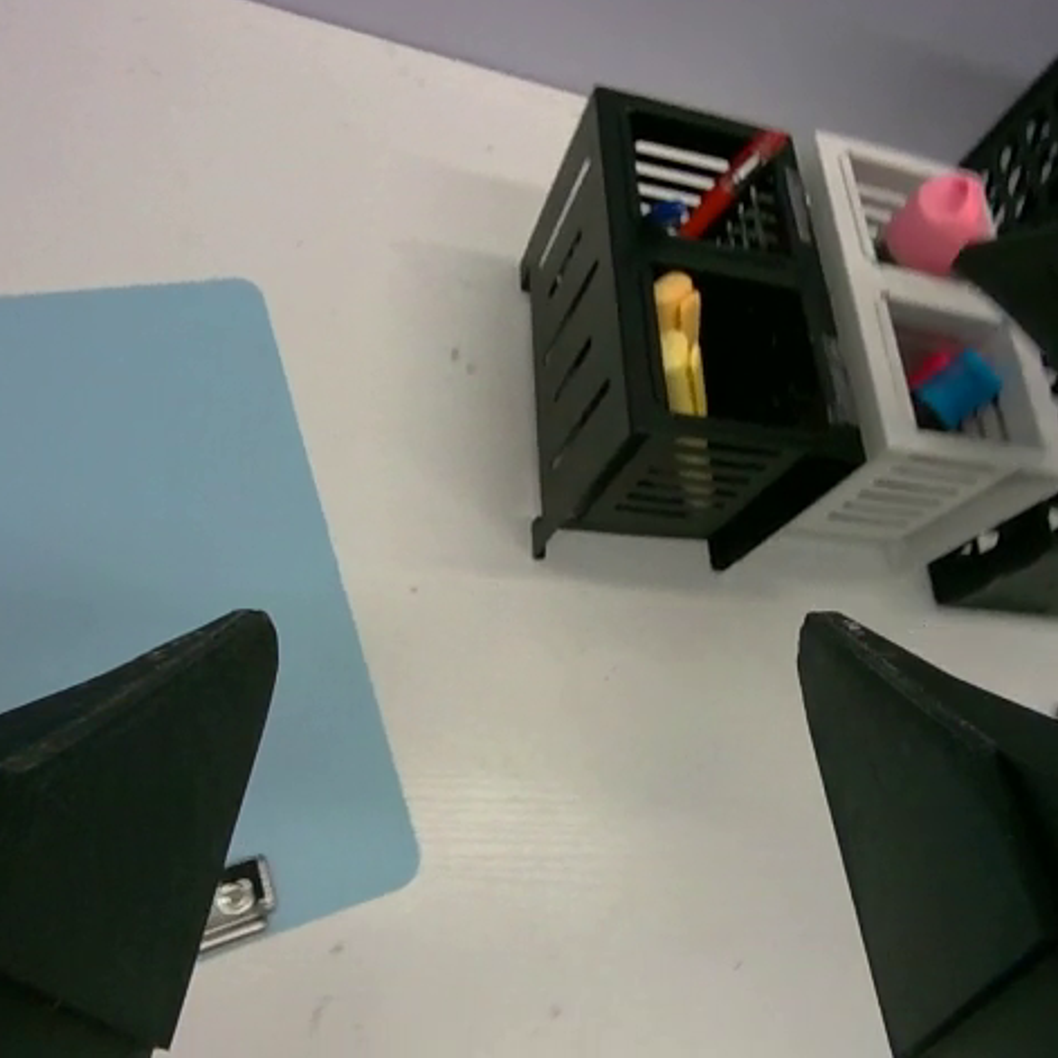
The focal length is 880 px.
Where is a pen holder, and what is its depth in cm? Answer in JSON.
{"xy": [726, 475], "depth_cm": 38.5}
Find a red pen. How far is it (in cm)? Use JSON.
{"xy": [771, 142], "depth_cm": 41.7}
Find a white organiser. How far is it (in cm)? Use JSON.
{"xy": [931, 490], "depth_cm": 42.6}
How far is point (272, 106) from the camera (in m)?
0.51
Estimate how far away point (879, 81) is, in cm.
59.2
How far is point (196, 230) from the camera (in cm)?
45.5
